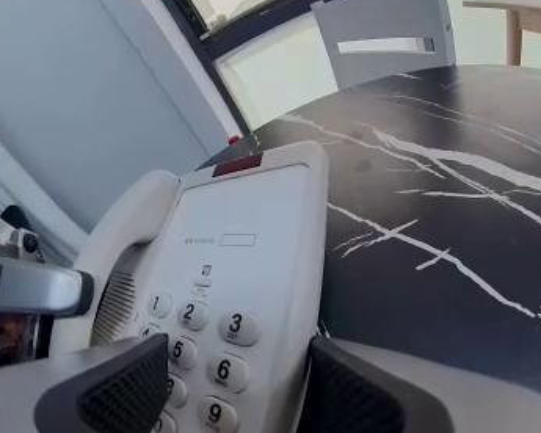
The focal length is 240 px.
Question: How far does the white chair located at (380, 29) lie from the point of view of this shot, in millimeters? Digits only.
Answer: 377

Question: Guess how far the spot at (312, 231) is from the lens. Use millimeters. Digits only.
Answer: 99

Question: How far is the spot at (204, 55) from me, looking through this camera, in millimeters? Digits only.
Answer: 799

